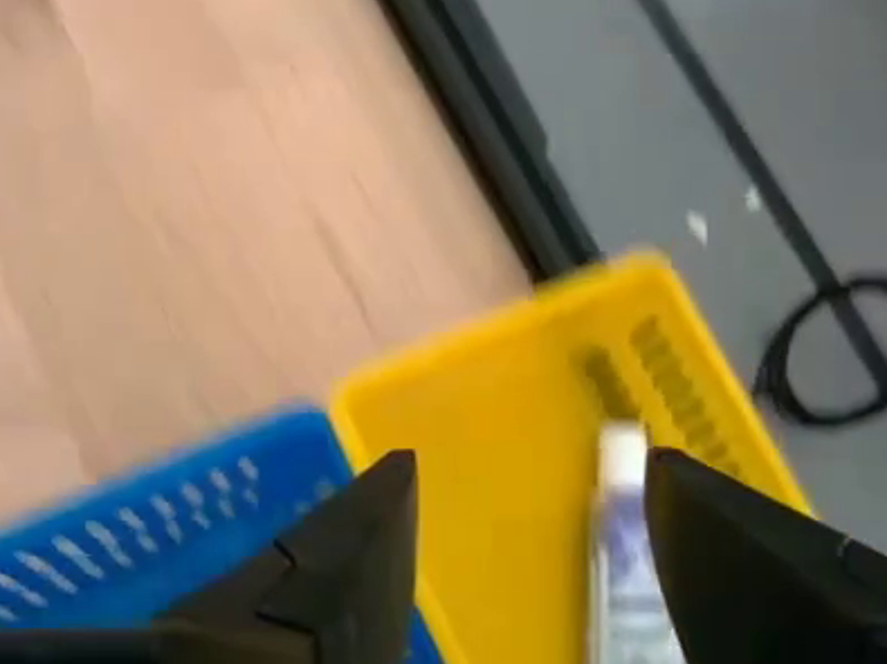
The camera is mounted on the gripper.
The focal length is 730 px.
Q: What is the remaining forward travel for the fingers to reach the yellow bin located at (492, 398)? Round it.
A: Around 5in
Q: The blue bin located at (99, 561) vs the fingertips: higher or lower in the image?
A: Lower
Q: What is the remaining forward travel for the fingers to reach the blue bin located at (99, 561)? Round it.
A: Around 2in
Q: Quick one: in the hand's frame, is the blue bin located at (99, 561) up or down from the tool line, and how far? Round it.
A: 2in down
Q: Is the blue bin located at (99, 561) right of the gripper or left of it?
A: Left
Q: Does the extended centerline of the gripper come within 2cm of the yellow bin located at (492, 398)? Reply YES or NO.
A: NO
